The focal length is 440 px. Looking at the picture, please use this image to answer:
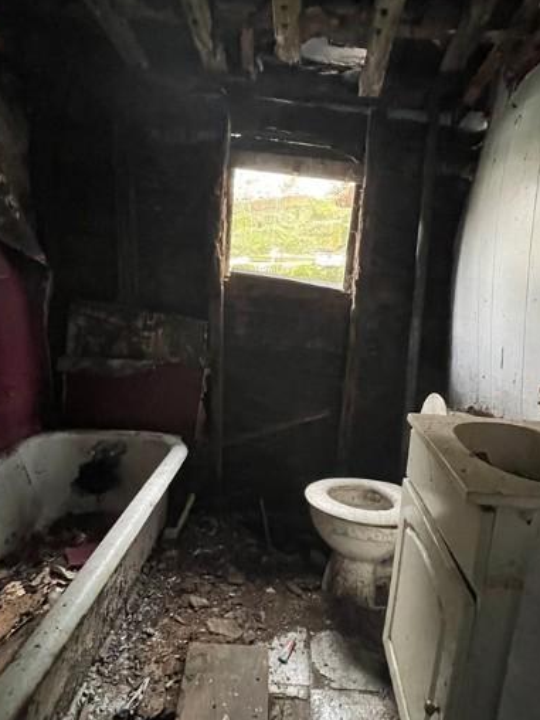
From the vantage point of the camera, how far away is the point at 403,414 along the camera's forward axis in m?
2.64

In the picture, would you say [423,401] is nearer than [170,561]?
No

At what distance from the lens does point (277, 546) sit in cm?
244

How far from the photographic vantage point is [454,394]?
2.35 meters

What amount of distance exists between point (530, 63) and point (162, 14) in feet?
4.49

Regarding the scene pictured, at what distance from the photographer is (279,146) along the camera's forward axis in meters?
2.54

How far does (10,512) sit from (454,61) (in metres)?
2.76

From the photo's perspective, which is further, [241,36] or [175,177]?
[175,177]

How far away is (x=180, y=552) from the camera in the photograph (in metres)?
2.26

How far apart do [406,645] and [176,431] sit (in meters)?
1.67

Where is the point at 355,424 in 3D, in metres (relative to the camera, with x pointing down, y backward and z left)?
(0.41, -2.69, -0.53)

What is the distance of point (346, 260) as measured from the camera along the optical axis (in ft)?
8.77

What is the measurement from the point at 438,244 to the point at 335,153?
0.77m

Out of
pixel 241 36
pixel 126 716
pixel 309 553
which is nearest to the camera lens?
pixel 126 716

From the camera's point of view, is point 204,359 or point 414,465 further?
point 204,359

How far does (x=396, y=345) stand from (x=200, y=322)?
116 centimetres

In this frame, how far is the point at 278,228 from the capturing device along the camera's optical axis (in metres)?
2.71

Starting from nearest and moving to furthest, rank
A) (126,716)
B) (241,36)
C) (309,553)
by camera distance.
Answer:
(126,716) < (241,36) < (309,553)

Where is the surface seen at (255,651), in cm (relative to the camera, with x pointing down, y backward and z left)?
(113, -161, 5)

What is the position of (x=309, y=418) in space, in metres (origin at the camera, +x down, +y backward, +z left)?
(0.38, -2.71, -0.25)

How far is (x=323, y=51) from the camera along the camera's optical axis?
2.14 meters

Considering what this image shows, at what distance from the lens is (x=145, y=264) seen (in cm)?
260

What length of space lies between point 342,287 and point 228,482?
1410 millimetres
